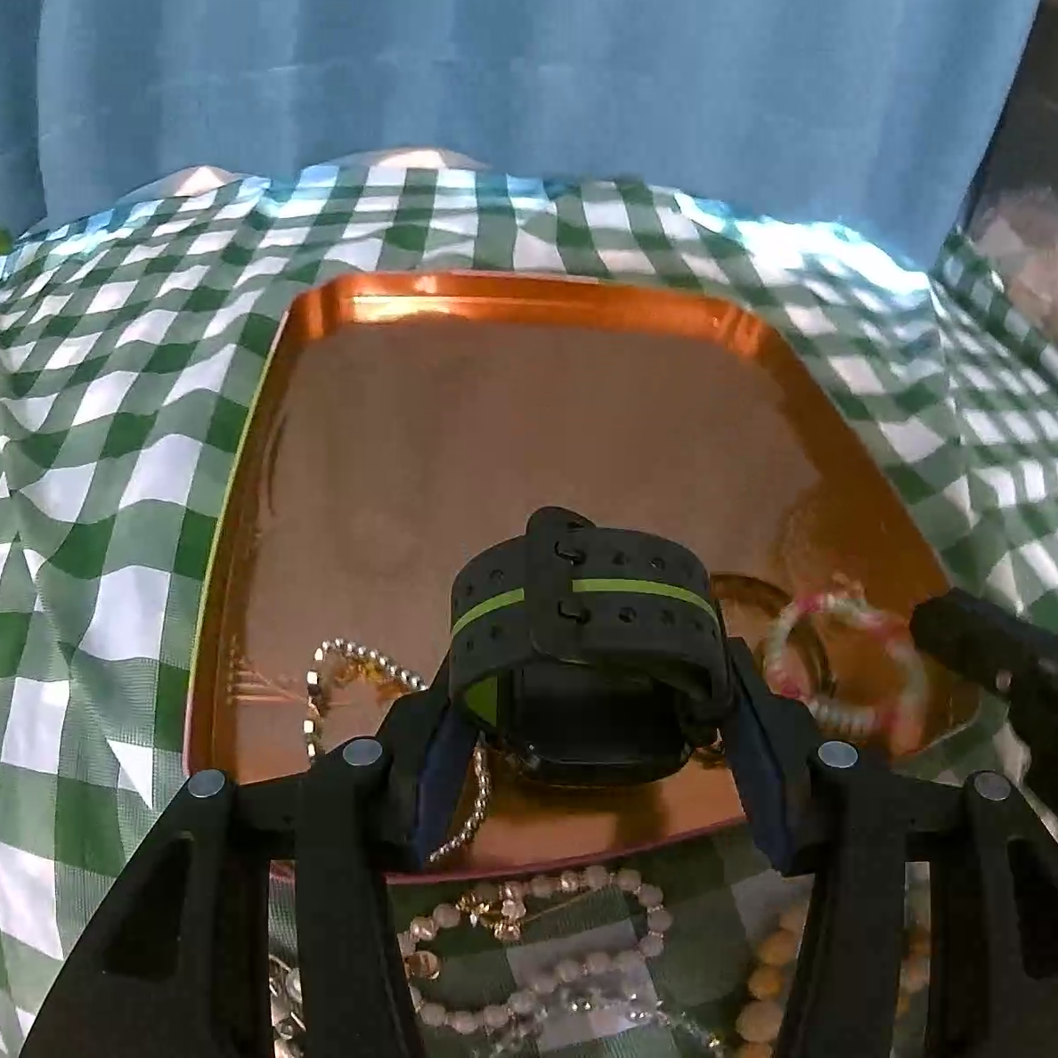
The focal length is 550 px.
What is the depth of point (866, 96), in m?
0.328
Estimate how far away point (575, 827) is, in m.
0.123
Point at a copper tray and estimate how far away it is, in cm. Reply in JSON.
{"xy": [425, 409], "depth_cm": 21.4}
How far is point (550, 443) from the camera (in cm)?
21.5
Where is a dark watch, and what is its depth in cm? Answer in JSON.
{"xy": [558, 649], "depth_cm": 7.9}
